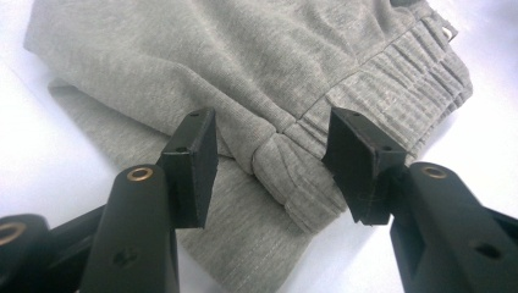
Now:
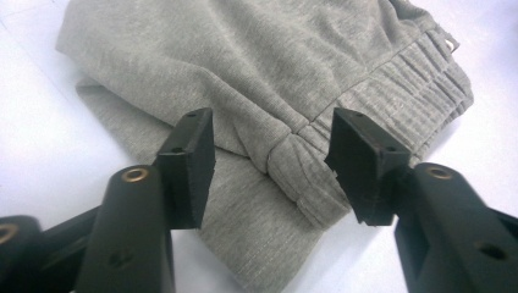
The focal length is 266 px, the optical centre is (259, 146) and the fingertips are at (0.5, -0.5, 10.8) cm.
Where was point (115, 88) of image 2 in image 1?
[87, 88]
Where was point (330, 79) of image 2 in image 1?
[317, 74]
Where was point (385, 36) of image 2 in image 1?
[377, 24]
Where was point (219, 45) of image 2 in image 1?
[198, 39]
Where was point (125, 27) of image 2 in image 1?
[97, 22]
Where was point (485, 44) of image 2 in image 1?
[486, 31]
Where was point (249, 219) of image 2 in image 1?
[234, 224]
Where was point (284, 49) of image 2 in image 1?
[267, 42]
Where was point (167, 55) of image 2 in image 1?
[145, 52]
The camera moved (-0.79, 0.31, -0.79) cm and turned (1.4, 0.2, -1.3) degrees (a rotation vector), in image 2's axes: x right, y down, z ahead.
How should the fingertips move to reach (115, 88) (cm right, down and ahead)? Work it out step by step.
In image 1: (87, 88)
Lens distortion: small
With the camera's turn undone = (87, 88) rotated by (-1.4, -0.2, 1.3) degrees = (88, 91)
Disparity in x = 88 - 115 = -27 px
Pixels from centre = 88 - 259 = -171 px
Depth = (focal length * move right - pixels from centre * move ahead) / disparity = (266 * (-0.79) - (-171) * (-0.79)) / (-27) = (-210.14 - 135.09) / (-27) = -345.23 / (-27) = 12.8 cm
Right of the camera = (x - centre x) * depth / focal length = (115 - 259) * 12.8 / 266 = -6.9 cm
Down from the camera = (y - centre y) * depth / focal length = (88 - 146) * 12.8 / 266 = -2.8 cm
Offset = (right, down, depth) - fingertips = (-6.9, -2.8, 12.8) - (0.5, -0.5, 10.8) = (-7.4, -2.3, 2.0) cm
Would the fingertips close on that exact spot? no
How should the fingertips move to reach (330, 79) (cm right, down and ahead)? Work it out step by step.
In image 1: (317, 74)
Lens distortion: small
With the camera's turn undone = (317, 74) rotated by (-1.4, -0.2, 1.3) degrees = (317, 82)
Disparity in x = 317 - 330 = -13 px
Pixels from centre = 317 - 259 = 58 px
Depth = (focal length * move right - pixels from centre * move ahead) / disparity = (266 * (-0.79) - 58 * (-0.79)) / (-13) = (-210.14 - (-45.82)) / (-13) = -164.32 / (-13) = 12.6 cm
Right of the camera = (x - centre x) * depth / focal length = (330 - 259) * 12.6 / 266 = 3.4 cm
Down from the camera = (y - centre y) * depth / focal length = (79 - 146) * 12.6 / 266 = -3.2 cm
Offset = (right, down, depth) - fingertips = (3.4, -3.2, 12.6) - (0.5, -0.5, 10.8) = (2.9, -2.7, 1.8) cm
Would the fingertips close on that exact spot? no
